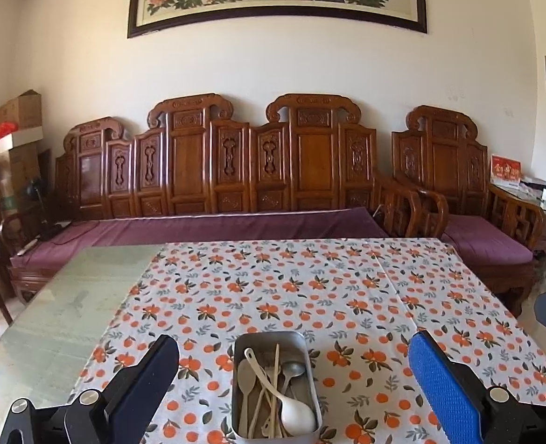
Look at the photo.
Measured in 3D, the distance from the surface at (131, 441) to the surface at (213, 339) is 0.505 m.
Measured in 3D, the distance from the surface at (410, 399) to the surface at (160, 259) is 0.779 m.
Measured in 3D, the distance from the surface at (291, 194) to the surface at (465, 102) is 1.286 m.
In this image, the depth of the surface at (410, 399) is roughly 0.363 m.
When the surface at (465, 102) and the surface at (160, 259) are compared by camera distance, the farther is the surface at (465, 102).
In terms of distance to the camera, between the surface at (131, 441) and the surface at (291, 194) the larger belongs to the surface at (291, 194).
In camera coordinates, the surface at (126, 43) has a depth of 1.387 m.
